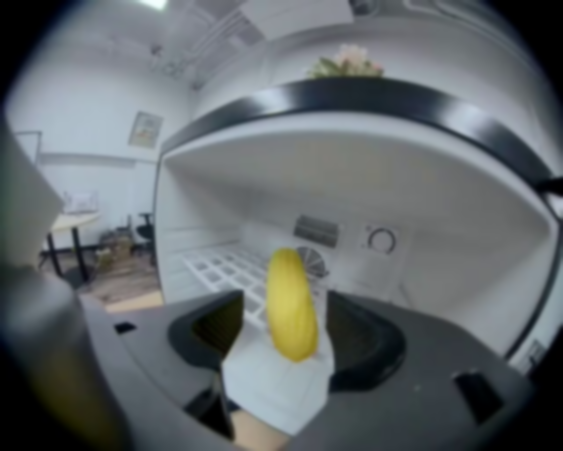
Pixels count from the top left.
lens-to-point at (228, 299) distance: 7.1 cm.
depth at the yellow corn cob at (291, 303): 11.2 cm.
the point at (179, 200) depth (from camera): 18.0 cm.
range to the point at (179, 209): 18.4 cm.
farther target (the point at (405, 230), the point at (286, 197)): The point at (286, 197).
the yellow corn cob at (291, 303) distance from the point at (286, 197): 21.4 cm.
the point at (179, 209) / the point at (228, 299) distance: 19.1 cm.
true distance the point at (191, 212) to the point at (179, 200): 3.2 cm.
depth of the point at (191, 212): 20.5 cm.
